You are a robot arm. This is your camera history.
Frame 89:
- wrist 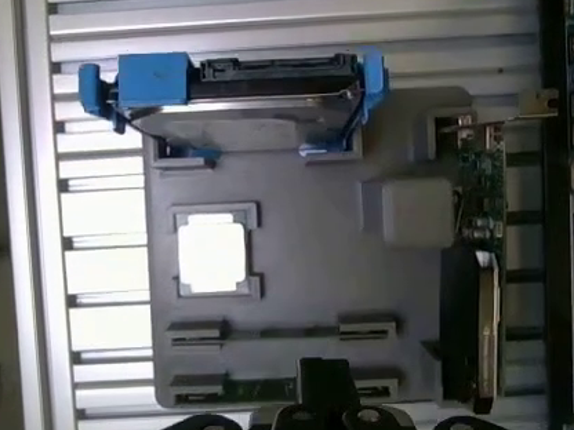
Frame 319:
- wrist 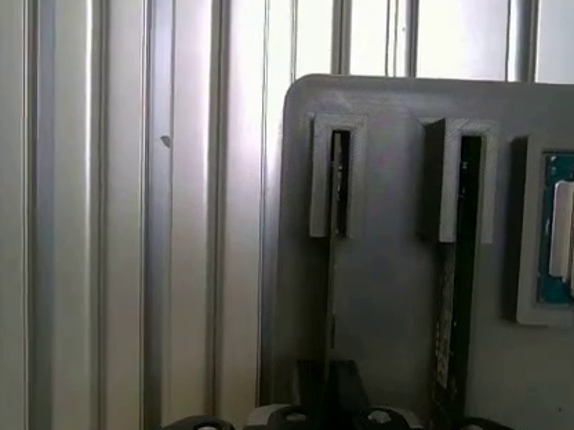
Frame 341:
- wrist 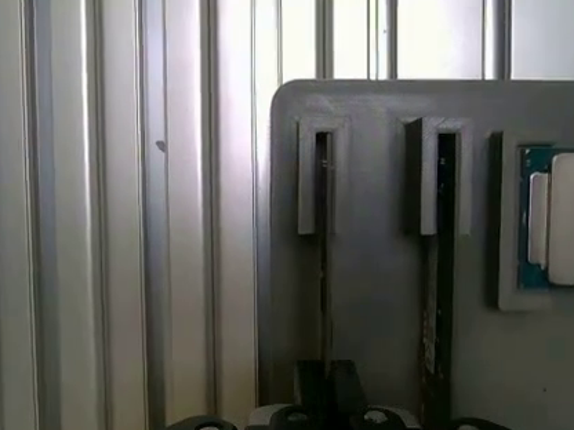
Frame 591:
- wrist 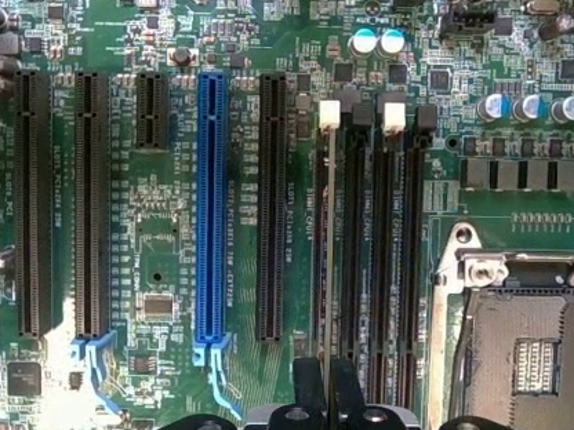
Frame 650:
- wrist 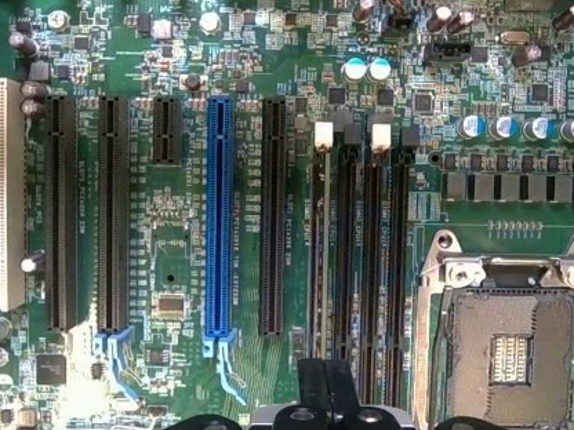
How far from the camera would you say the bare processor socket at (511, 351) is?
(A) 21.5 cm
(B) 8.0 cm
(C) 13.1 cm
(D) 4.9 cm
(A) 21.5 cm
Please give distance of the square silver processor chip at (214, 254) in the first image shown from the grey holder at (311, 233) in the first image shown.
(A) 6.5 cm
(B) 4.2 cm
(A) 6.5 cm
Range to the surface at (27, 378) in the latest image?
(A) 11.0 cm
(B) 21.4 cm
(B) 21.4 cm
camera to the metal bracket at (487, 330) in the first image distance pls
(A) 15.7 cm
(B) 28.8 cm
(B) 28.8 cm
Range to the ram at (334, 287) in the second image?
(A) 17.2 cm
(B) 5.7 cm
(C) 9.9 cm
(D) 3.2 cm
(A) 17.2 cm
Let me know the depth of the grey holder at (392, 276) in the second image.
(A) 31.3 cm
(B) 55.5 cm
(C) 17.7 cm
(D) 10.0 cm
(C) 17.7 cm
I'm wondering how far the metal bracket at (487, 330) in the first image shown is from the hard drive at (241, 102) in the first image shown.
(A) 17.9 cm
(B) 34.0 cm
(A) 17.9 cm
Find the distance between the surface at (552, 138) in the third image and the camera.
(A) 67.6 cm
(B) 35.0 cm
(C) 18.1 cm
(C) 18.1 cm
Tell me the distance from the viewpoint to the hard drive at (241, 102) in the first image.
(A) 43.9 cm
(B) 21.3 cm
(B) 21.3 cm
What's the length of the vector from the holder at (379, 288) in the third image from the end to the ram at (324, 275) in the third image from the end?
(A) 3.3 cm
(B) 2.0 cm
(B) 2.0 cm
